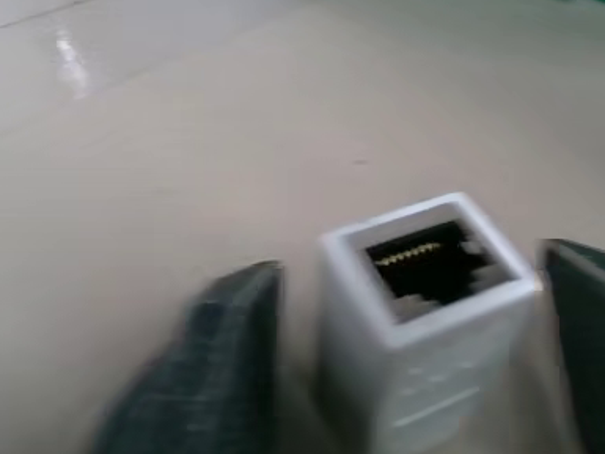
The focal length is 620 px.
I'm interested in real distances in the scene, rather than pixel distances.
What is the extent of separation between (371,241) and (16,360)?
0.197 ft

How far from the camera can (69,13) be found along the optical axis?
0.601 ft

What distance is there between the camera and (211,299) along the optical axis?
0.089 m

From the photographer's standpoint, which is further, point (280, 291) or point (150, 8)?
point (150, 8)

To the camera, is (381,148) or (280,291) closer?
(280,291)

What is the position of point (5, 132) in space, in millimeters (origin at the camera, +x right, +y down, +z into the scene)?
(-66, -21, 146)

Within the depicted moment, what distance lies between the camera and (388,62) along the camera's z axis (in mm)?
164

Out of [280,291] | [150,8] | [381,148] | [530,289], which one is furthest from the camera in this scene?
[150,8]

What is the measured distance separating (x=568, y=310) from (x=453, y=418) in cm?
2.5

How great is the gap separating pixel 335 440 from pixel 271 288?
0.082ft

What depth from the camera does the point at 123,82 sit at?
159 millimetres

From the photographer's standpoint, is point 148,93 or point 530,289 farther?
point 148,93

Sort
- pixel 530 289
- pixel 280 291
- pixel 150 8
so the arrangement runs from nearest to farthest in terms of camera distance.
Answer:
pixel 530 289, pixel 280 291, pixel 150 8

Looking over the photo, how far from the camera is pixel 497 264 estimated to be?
3.22 inches

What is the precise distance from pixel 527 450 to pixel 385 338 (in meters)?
0.035

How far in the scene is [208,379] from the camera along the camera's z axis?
72 mm

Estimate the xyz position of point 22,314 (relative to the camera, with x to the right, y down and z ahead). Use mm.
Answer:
(-47, 15, 109)

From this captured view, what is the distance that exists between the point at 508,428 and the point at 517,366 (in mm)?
11

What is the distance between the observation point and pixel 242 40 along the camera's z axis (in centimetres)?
17.2

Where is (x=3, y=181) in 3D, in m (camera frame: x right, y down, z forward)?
(-0.061, -0.009, 0.134)

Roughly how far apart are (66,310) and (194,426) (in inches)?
2.10

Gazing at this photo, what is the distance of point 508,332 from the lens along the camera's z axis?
0.269 feet

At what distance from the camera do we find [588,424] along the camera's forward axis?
8.5 centimetres
